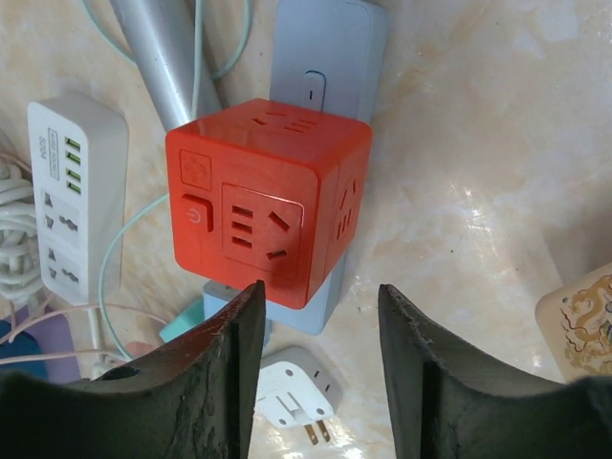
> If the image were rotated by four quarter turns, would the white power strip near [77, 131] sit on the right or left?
left
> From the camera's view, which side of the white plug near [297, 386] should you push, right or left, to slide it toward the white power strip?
right
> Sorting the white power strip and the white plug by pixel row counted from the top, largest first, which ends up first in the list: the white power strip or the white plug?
the white plug
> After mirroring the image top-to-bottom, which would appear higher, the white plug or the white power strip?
the white plug
